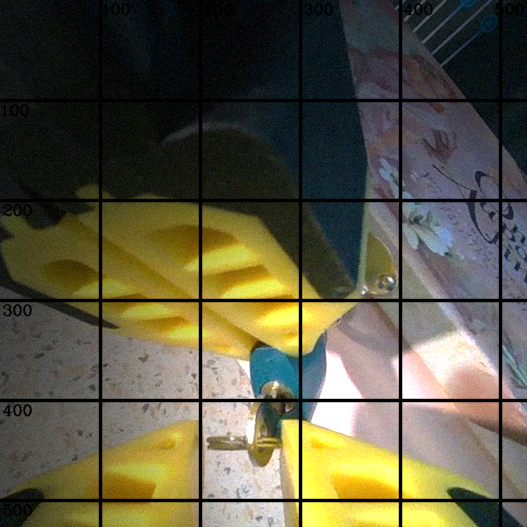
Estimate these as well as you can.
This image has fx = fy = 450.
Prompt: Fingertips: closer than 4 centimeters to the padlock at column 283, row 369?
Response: yes

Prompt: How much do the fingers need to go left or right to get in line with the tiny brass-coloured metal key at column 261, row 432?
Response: right by 0.4 centimeters

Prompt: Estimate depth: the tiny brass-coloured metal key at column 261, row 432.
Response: approx. 9.1 centimeters

